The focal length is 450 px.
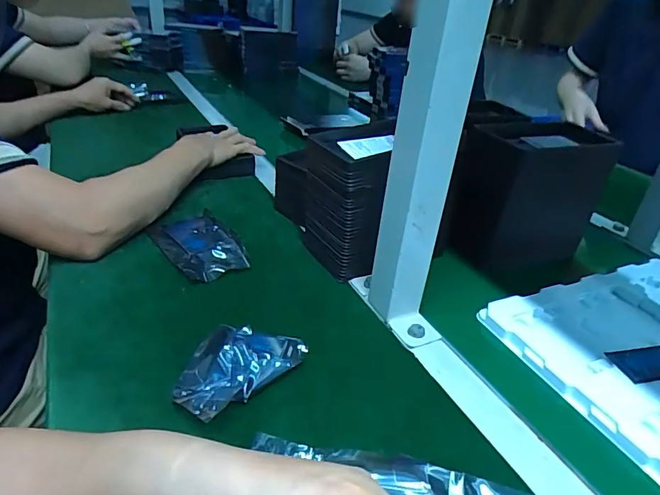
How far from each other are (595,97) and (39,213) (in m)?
1.593

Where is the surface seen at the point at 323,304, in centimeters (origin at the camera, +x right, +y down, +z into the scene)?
(-0.6, 6.1, 49.0)

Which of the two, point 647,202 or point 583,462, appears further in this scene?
point 647,202

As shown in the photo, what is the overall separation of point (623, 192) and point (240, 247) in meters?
0.876

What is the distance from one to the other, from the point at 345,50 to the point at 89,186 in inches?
51.56

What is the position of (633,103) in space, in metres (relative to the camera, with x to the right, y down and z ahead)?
(0.861, -0.408, 1.291)

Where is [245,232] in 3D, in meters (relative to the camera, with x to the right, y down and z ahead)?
(-0.111, -0.020, 0.599)

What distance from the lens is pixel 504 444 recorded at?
35.1cm

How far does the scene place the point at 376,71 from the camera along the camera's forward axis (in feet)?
3.957

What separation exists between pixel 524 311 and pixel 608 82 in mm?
1266

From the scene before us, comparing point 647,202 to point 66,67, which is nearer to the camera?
point 647,202

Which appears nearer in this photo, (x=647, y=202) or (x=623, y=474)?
(x=623, y=474)

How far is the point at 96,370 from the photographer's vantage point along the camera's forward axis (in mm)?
364

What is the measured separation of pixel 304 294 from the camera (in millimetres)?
502

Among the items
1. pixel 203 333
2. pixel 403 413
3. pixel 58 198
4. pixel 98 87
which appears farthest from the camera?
pixel 98 87

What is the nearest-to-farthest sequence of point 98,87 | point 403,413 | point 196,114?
point 403,413 → point 98,87 → point 196,114

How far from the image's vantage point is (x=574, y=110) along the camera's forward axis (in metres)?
1.192

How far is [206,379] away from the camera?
1.190 ft

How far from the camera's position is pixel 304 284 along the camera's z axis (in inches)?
20.36

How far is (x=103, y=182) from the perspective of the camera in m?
0.511

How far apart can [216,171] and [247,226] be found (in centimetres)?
15.4

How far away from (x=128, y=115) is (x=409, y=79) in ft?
2.648

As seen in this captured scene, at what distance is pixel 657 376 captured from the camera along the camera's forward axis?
16.41 inches
